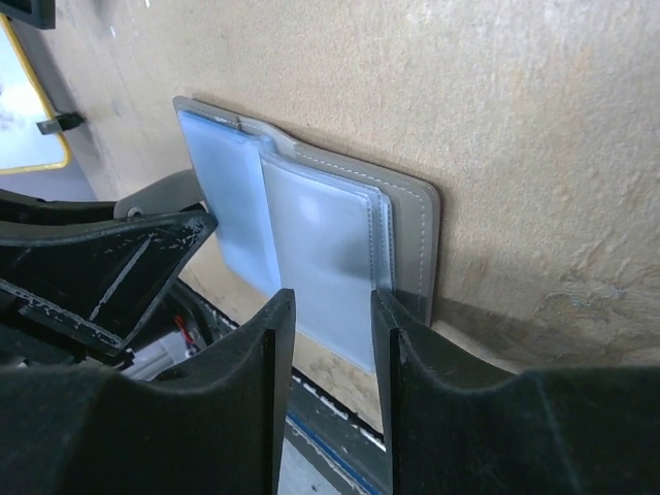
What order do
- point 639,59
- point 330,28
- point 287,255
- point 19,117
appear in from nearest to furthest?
point 639,59 → point 330,28 → point 287,255 → point 19,117

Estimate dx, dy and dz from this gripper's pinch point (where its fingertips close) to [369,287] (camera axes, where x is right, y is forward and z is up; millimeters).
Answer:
(13, 0, 3)

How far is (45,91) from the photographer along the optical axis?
1.375 feet

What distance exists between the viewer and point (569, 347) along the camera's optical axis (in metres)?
0.106

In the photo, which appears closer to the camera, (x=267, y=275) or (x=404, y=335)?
(x=404, y=335)

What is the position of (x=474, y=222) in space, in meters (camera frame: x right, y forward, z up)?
(0.038, 0.111, 0.008)

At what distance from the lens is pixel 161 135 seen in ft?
0.884

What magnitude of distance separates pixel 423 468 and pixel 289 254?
4.82 inches

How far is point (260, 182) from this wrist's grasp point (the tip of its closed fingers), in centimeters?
5.9

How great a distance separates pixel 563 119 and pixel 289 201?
10.1 cm

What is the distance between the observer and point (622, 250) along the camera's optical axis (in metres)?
0.085

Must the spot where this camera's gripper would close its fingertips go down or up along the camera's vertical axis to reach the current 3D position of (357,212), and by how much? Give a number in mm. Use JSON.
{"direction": "up", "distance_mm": 29}

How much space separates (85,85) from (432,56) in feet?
1.237

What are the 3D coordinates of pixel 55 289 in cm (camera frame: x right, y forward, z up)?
(-13.1, 18.6, -1.7)

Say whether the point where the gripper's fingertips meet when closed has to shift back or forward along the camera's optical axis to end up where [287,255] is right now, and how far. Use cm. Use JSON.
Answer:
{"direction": "forward", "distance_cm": 3.3}

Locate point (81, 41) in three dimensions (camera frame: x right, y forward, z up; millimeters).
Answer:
(-196, 307, 162)

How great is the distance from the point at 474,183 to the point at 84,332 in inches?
7.42

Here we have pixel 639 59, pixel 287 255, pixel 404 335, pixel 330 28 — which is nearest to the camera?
pixel 639 59

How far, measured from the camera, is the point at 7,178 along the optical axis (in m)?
0.582

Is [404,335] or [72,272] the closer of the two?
[404,335]

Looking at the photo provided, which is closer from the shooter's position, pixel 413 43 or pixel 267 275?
pixel 413 43

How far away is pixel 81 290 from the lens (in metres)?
0.193

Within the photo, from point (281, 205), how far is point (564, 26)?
0.114 metres

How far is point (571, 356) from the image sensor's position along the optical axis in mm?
107

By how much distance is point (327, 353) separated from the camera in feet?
0.756

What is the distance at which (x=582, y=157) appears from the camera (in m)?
0.083
